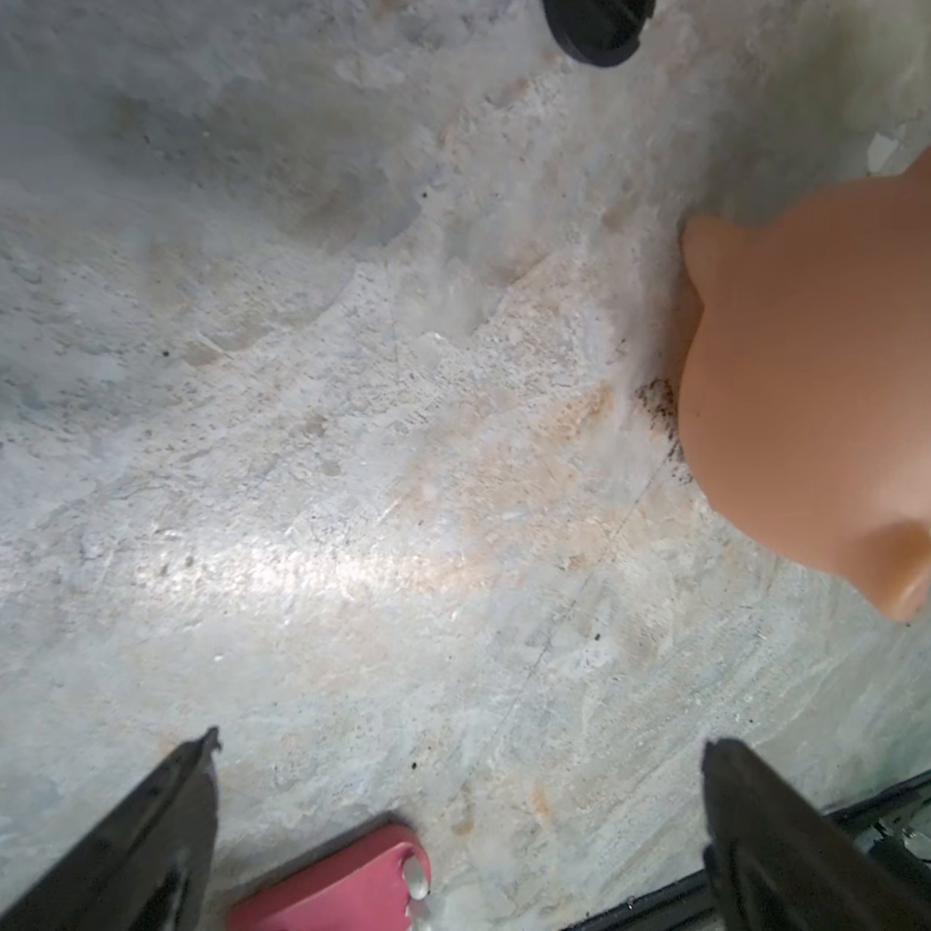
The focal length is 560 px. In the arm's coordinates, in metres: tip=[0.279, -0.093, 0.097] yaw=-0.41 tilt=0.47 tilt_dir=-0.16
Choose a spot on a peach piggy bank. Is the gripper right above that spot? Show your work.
Peach piggy bank: pixel (907, 350)
Spot straight below the gripper: (328, 526)
Gap right in the picture: about 0.126 m
Gap up in the picture: about 0.053 m
Picture right, in the arm's axes = (cos(yaw), sin(yaw)) = (cos(-0.41), sin(-0.41)) = (0.917, -0.399)
Picture up, in the arm's axes = (-sin(yaw), cos(yaw)) = (0.399, 0.917)
Move = gap right * picture right + gap up * picture up = 0.126 * (0.917, -0.399) + 0.053 * (0.399, 0.917) = (0.137, -0.002) m
Goal = tip + move = (0.279, -0.093) + (0.137, -0.002) = (0.416, -0.095) m
Length of the move = sqrt(0.137^2 + (-0.002)^2) = 0.137 m
Lined up (within 0.02 m)? 0.137 >= 0.02, so no
